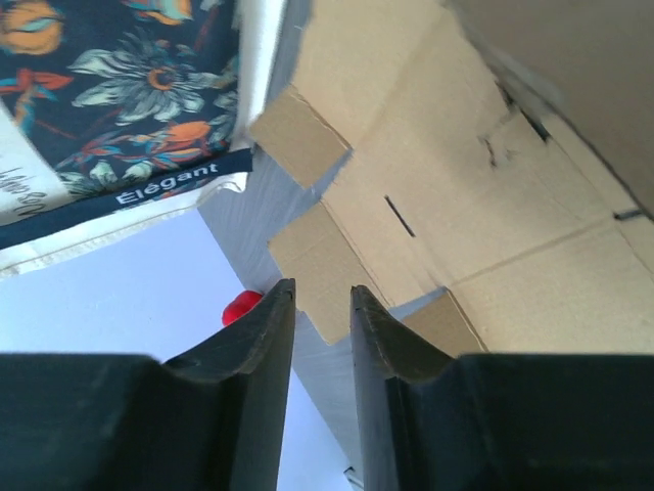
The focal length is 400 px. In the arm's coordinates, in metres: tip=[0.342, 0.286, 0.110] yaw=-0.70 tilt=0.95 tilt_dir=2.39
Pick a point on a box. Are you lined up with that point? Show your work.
Box: at (453, 196)
Spot straight below the gripper: (485, 199)
Error right in the picture ≈ -0.016 m
Error up in the picture ≈ -0.010 m
Picture right, in the arm's axes = (cos(yaw), sin(yaw)) = (cos(-0.70), sin(-0.70)) = (0.765, -0.644)
Picture up, in the arm's axes = (-sin(yaw), cos(yaw)) = (0.644, 0.765)
Move = error right × picture right + error up × picture up = -0.016 × (0.765, -0.644) + (-0.010) × (0.644, 0.765) = (-0.019, 0.003) m
New position = tip + move = (0.342, 0.286) + (-0.019, 0.003) = (0.323, 0.289) m
Length of the move = √((-0.019)² + 0.003²) = 0.019 m
Lined up (within 0.02 m)? 0.019 < 0.02, so yes
